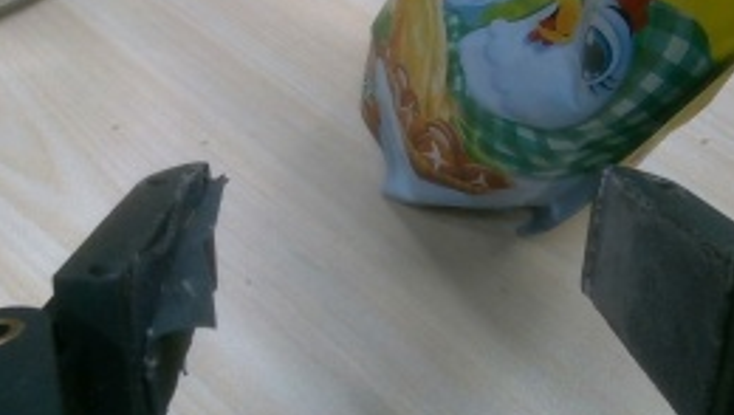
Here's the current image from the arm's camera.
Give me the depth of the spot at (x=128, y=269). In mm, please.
67 mm from the camera.
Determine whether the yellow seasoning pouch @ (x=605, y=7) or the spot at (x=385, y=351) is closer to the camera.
The yellow seasoning pouch @ (x=605, y=7), I think.
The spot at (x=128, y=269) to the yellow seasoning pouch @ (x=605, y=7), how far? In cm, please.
They're about 8.7 cm apart.
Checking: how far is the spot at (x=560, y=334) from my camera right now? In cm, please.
The depth is 16.5 cm.
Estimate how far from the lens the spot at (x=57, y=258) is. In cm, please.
About 15.9 cm from the camera.
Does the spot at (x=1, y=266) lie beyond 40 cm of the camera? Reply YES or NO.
NO
